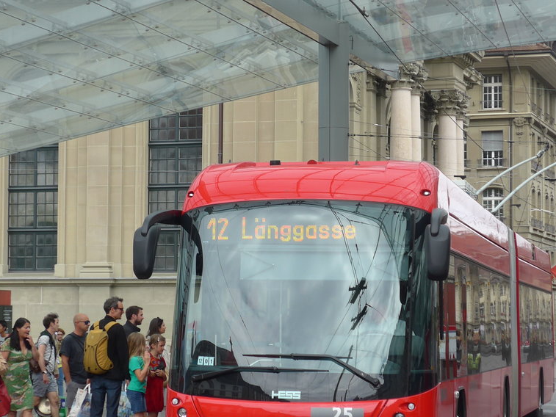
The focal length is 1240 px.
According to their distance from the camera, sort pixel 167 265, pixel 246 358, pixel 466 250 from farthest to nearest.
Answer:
pixel 167 265, pixel 466 250, pixel 246 358

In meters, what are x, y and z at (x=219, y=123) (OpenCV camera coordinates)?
(-1.99, -2.87, 42.30)

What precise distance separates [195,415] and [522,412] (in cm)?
1014

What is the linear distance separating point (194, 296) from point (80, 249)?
33.9 meters

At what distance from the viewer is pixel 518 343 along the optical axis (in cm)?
1888

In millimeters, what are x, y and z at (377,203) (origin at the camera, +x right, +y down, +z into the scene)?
(913, -44, 11375)

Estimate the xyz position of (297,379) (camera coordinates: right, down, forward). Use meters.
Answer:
(0.16, 1.47, 10.71)

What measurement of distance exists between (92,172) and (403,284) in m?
34.5

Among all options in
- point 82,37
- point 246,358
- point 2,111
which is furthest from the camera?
point 2,111

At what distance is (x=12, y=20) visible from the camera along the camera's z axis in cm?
1712

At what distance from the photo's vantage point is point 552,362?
1010 inches

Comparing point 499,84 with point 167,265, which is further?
point 499,84

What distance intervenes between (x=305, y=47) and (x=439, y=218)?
10130mm

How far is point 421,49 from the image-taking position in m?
20.9

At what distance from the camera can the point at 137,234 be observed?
1117 cm

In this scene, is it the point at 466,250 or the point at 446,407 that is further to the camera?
the point at 466,250

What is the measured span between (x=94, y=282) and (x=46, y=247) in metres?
3.12

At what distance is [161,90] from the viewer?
21488 millimetres

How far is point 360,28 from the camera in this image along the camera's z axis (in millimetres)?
19865

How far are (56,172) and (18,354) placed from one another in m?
30.6

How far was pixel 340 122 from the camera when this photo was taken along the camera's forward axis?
19664 mm

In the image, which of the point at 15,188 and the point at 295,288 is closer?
the point at 295,288

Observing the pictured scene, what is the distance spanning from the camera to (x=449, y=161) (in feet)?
195
